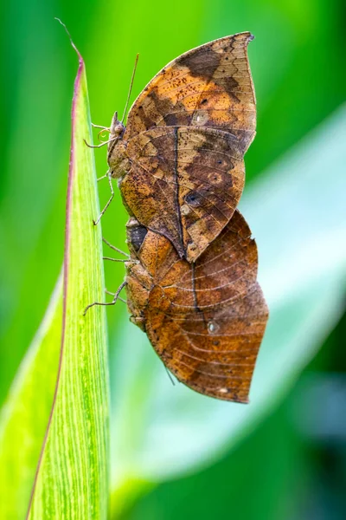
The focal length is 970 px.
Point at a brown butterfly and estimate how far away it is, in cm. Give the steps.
Position in the image: (188, 145)
Edges: (162, 235), (219, 39)
Size in the image = √((219 - 162)² + (235 - 39)²) = 204 px
Actual size ≈ 5.9 cm
Depth = focal length × actual size / size in the image = 970 × 5.9 / 204 = 28.1 cm
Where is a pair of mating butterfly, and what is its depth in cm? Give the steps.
Position in the image: (193, 217)
Edges: (185, 55), (201, 391)
Size in the image = √((201 - 185)² + (391 - 55)²) = 336 px
Actual size ≈ 9.9 cm
Depth = focal length × actual size / size in the image = 970 × 9.9 / 336 = 28.6 cm
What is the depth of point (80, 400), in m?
0.219
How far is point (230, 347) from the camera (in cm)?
29.5
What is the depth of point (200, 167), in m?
0.284
